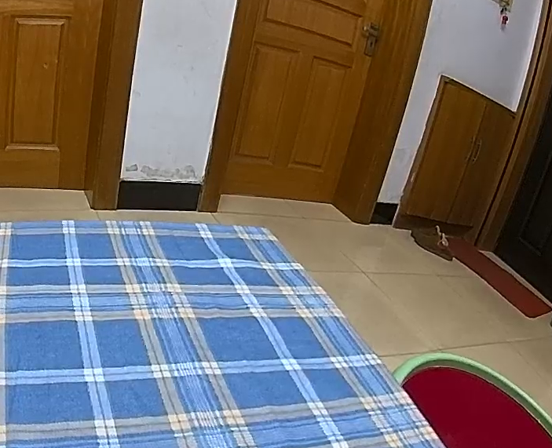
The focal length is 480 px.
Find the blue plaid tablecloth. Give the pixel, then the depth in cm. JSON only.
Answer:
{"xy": [117, 421], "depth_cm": 25.9}

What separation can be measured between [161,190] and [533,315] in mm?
1937

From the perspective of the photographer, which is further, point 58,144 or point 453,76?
point 453,76

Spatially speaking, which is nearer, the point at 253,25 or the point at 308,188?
the point at 253,25

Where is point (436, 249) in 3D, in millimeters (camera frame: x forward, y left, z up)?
(2508, -871, -93)

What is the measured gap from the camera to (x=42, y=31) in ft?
5.40

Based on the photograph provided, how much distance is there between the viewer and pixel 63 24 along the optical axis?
166.9cm

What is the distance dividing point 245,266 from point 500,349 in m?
1.65

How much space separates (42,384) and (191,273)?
8.02 inches

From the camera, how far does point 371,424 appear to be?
1.076 feet

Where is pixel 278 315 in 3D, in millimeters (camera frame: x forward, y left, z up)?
(424, -3, -80)

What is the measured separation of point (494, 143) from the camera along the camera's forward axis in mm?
2700

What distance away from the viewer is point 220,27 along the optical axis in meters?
1.76

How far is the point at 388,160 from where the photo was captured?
2.46m

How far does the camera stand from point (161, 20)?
1.65 m

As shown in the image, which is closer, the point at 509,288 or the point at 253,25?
the point at 253,25

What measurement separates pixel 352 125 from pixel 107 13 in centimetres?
136.2

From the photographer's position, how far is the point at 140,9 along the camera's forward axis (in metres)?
1.59
